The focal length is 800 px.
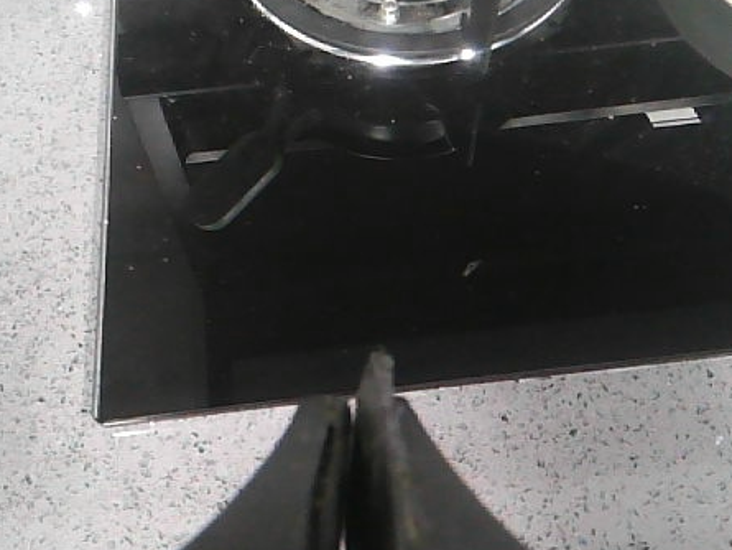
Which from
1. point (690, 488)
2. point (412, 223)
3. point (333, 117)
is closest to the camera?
point (690, 488)

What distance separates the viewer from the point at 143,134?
0.358 meters

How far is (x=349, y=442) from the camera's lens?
12.0 cm

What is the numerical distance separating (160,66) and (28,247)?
10.5cm

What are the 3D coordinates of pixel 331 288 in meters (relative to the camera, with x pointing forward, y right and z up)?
(0.319, -0.014, -0.006)

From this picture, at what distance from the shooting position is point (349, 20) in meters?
0.371

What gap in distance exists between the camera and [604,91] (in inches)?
14.20

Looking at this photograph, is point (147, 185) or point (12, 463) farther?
point (147, 185)

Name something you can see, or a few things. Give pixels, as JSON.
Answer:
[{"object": "black glass hob", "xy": [494, 272]}]

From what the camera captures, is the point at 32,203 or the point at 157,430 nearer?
the point at 157,430

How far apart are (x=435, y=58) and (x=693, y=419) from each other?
0.613 ft

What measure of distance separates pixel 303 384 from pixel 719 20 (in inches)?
10.15

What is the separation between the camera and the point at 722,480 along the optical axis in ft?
0.929

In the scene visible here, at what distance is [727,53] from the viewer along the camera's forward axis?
1.208 ft

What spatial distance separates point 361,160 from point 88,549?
0.603ft

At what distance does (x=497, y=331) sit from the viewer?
0.308 metres

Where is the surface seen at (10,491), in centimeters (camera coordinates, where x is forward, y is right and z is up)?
(28.6, -12.5, -7.6)

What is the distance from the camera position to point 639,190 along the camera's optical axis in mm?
336
